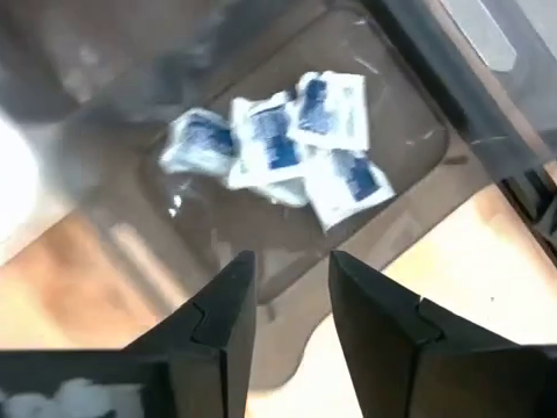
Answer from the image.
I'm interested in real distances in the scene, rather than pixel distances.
Question: Work out how far the point at [370, 357] is from the point at [475, 238].
Answer: 0.207 meters.

Question: Which is nearest the camera out of the point at [53, 139] and the point at [475, 238]?
Answer: The point at [53, 139].

Question: For this image, determine the depth of the point at [82, 332].
Answer: 0.224 meters.

Question: Is the point at [370, 357] nearer the camera than the point at [265, 308] is? Write 1 for yes and 0 for no.
Answer: 1

Question: So how far away from us is the point at [200, 30] in this picture?
Answer: 0.224 meters.

Question: Depth reading at the point at [528, 66]?
Answer: 0.176 meters.

